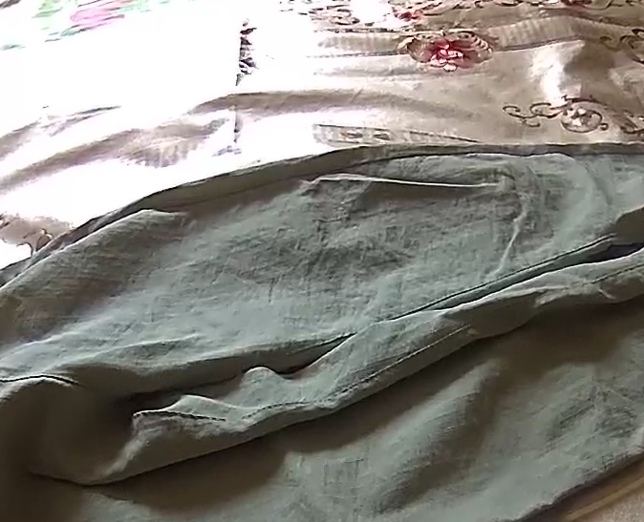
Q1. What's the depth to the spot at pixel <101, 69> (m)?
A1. about 0.768 m

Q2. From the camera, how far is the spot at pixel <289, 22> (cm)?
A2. about 78.9 cm

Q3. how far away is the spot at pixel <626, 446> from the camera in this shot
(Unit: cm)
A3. about 33.2 cm

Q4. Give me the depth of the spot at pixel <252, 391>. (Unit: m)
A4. about 0.367 m

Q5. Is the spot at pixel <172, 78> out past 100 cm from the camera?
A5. no

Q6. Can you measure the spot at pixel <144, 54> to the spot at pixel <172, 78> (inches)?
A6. about 3.8 in

